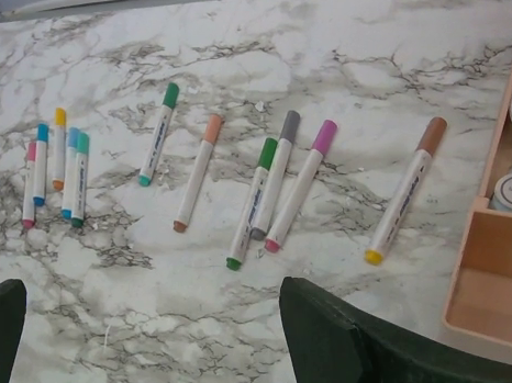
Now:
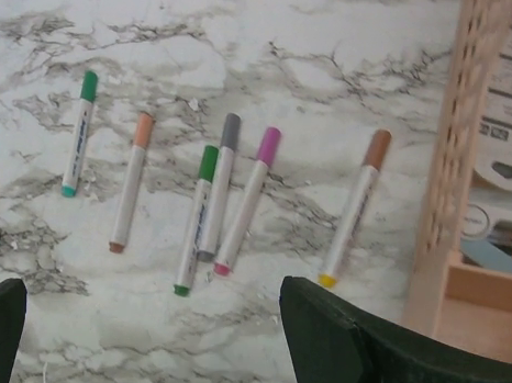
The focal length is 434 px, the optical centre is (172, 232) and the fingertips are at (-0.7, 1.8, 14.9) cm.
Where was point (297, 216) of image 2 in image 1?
[348, 199]
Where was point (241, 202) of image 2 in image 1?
[293, 186]
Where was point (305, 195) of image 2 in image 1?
[357, 181]
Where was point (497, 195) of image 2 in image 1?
out of view
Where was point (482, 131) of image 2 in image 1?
out of view
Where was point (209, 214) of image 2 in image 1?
[263, 197]
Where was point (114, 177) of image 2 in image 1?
[184, 169]
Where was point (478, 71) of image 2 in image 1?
out of view
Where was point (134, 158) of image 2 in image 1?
[202, 152]
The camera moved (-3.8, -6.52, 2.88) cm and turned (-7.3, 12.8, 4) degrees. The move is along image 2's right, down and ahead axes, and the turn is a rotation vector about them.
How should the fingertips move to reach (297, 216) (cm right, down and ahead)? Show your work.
Match in image 1: (348, 199)
Lens distortion: small
Without the rotation = (348, 199) rotated by (7.3, -12.8, -4) degrees = (241, 138)
Shift in y = 138 − 216 = -78 px
Pixels from centre = 138 − 232 = -94 px
Depth = (focal length × move down − pixels from centre × move ahead) ÷ shift = (434 × (-6.52) − (-94) × 2.88) ÷ (-78) = (-2829.68 − (-270.72)) ÷ (-78) = -2558.96 ÷ (-78) = 32.8 cm
Right of the camera = (x − centre x) × depth ÷ focal length = (297 − 172) × 32.8 ÷ 434 = 9.4 cm
Down from the camera = (y − centre y) × depth ÷ focal length = (216 − 232) × 32.8 ÷ 434 = -1.2 cm
Offset = (right, down, depth) − fingertips = (9.4, -1.2, 32.8) − (-0.7, 1.8, 14.9) = (10.1, -3.0, 17.9) cm
Between the fingers? no
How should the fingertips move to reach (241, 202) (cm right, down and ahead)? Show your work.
Match in image 1: (293, 186)
Lens distortion: small
Without the rotation = (293, 186) rotated by (7.3, -12.8, -4) degrees = (189, 127)
Shift in y = 127 − 202 = -75 px
Pixels from centre = 127 − 232 = -105 px
Depth = (focal length × move down − pixels from centre × move ahead) ÷ shift = (434 × (-6.52) − (-105) × 2.88) ÷ (-75) = (-2829.68 − (-302.4)) ÷ (-75) = -2527.28 ÷ (-75) = 33.7 cm
Right of the camera = (x − centre x) × depth ÷ focal length = (241 − 172) × 33.7 ÷ 434 = 5.4 cm
Down from the camera = (y − centre y) × depth ÷ focal length = (202 − 232) × 33.7 ÷ 434 = -2.3 cm
Offset = (right, down, depth) − fingertips = (5.4, -2.3, 33.7) − (-0.7, 1.8, 14.9) = (6.1, -4.1, 18.8) cm
Between the fingers? no
